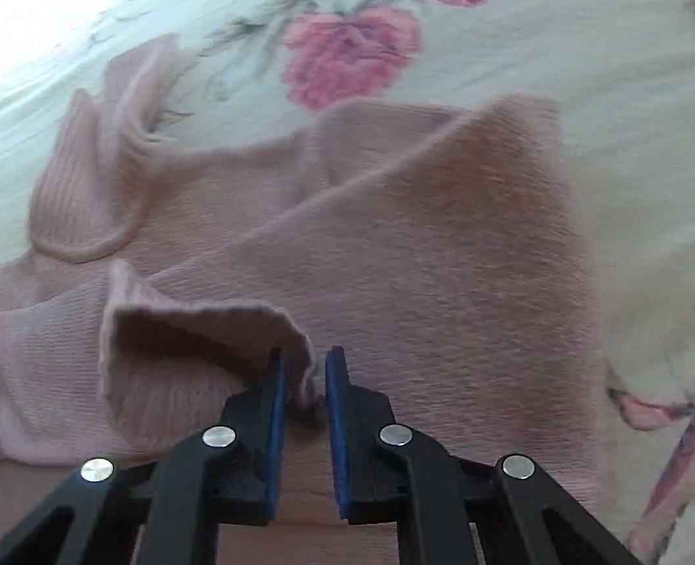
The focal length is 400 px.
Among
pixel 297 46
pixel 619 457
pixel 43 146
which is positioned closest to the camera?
pixel 619 457

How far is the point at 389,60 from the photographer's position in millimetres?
173

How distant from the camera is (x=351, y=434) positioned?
0.084 metres

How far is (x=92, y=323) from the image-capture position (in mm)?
181

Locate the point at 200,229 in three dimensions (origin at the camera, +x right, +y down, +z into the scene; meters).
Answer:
(-0.070, -0.025, 0.182)

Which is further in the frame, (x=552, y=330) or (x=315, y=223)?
(x=315, y=223)

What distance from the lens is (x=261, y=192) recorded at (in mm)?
180

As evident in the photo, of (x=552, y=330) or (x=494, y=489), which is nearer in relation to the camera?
(x=494, y=489)

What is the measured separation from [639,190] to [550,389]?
0.086m

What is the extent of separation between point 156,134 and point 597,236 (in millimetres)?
237

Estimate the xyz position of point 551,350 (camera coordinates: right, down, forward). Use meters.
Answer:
(0.069, 0.023, 0.121)

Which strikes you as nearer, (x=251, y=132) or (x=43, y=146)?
(x=251, y=132)

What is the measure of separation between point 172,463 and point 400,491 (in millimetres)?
43

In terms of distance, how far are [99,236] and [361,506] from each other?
20.2 centimetres

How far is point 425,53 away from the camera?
0.166m

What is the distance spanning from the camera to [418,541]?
0.053 meters

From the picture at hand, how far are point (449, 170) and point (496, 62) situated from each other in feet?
0.226

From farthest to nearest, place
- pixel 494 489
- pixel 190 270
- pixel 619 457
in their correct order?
pixel 190 270, pixel 619 457, pixel 494 489

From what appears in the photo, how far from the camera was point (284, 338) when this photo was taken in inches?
5.06

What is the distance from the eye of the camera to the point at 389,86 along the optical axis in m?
0.171

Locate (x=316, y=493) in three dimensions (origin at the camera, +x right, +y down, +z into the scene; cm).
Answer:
(-1.1, 8.5, 14.5)

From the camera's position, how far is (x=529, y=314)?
0.405ft

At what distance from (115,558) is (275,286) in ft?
0.385
